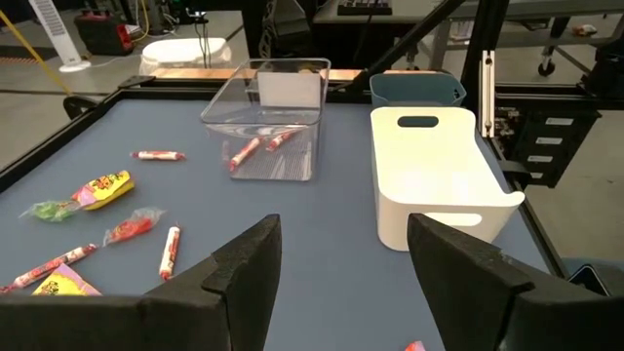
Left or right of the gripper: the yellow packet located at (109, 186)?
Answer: left
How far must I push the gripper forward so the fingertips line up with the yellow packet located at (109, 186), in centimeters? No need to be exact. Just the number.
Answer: 30
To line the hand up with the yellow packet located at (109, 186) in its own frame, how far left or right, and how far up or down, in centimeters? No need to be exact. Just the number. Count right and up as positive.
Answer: -29, -10
